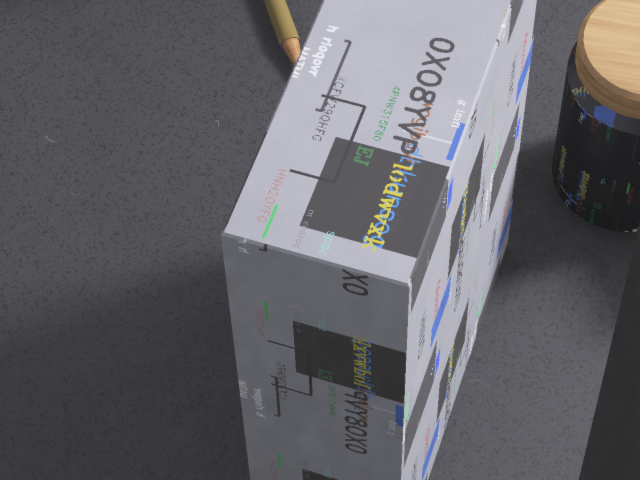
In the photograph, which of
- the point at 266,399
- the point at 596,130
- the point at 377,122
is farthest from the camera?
the point at 596,130

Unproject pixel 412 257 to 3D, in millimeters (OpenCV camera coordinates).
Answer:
(27, 5, 525)

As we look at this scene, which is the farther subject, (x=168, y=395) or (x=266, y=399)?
(x=168, y=395)

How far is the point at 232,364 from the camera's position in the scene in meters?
0.752

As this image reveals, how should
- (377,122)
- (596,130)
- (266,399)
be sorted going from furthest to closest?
(596,130)
(266,399)
(377,122)

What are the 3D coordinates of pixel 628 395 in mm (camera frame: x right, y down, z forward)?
(82, 41, 485)

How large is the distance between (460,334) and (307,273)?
0.562 feet

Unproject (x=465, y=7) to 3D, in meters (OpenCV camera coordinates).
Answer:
(0.046, -0.073, 0.574)

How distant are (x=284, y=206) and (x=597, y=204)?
0.262 metres

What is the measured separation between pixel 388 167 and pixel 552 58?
310mm

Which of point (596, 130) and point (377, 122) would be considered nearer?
point (377, 122)

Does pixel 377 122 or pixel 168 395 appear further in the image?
pixel 168 395

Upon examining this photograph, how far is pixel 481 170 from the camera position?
0.615 m

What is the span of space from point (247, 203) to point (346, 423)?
0.347 feet

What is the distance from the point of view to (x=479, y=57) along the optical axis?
0.564 meters

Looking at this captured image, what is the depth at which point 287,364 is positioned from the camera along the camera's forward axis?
23.08 inches

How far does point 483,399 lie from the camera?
741 millimetres

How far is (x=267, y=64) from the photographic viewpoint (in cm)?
83.5

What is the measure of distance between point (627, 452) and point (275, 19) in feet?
1.260

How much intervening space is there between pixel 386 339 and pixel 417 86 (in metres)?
0.078

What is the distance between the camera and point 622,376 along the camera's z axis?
48.1 centimetres

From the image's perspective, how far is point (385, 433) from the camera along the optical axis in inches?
23.79

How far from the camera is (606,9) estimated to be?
725 mm
